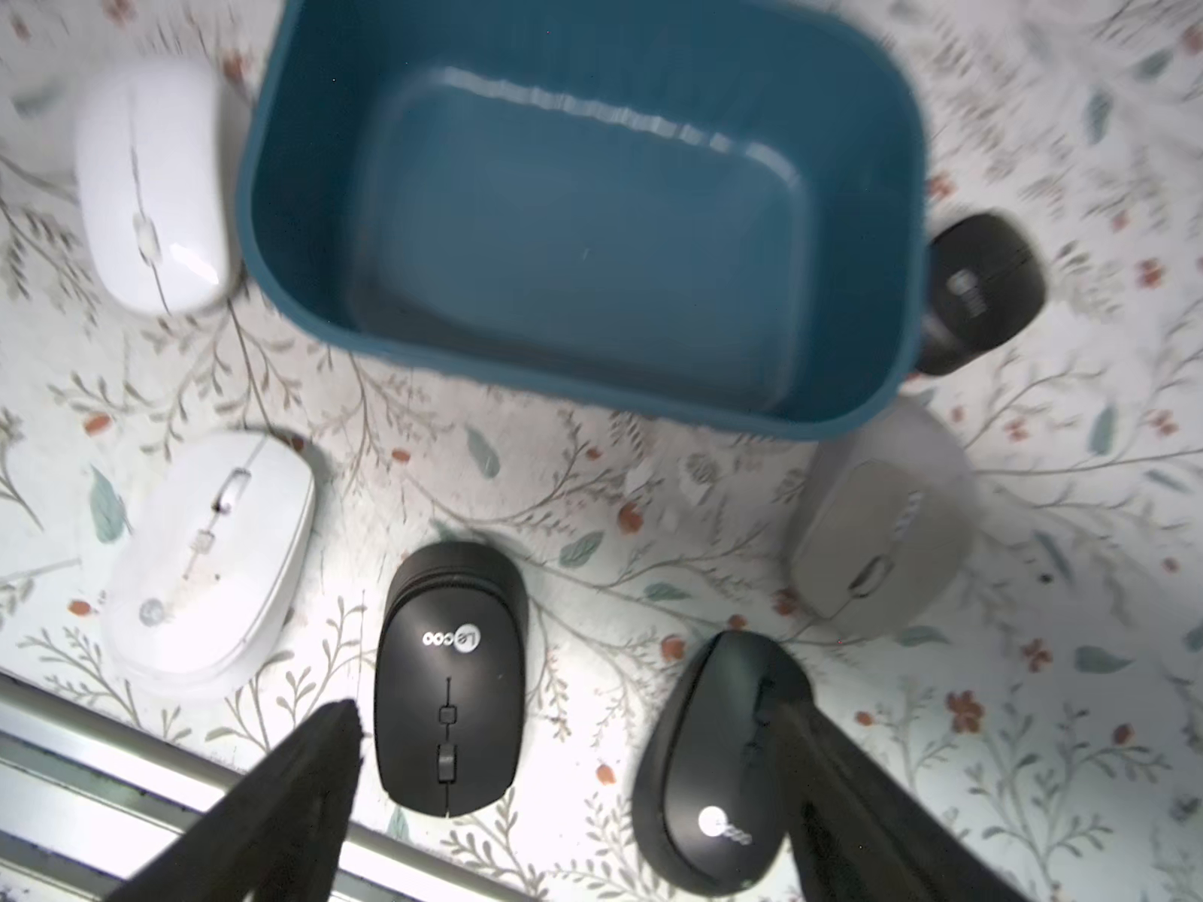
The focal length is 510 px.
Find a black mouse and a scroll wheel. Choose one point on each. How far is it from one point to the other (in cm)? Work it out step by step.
Black mouse: pixel (453, 634), depth ~ 18.9 cm
Scroll wheel: pixel (231, 490), depth ~ 19.6 cm
Difference in the image plane ~ 10.0 cm
Depth difference = 19.6 - 18.9 = 0.7 cm
Straight-line distance = sqrt(difference in the image plane**2 + depth difference**2) = sqrt(10.0**2 + 0.7**2) = 10.0 cm
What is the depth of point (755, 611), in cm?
23.3
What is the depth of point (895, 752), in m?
0.232
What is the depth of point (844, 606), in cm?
21.7
